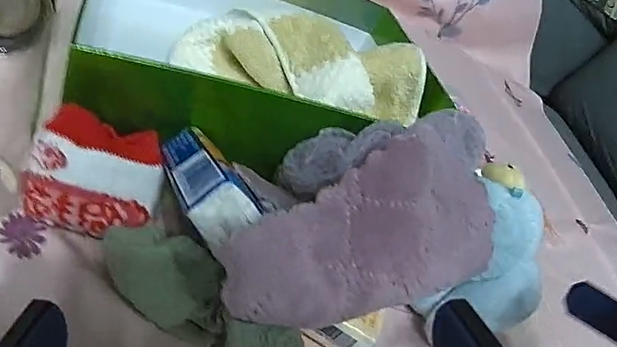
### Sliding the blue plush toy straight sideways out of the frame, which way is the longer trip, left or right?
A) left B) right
A)

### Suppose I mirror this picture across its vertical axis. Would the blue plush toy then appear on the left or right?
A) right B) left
B)

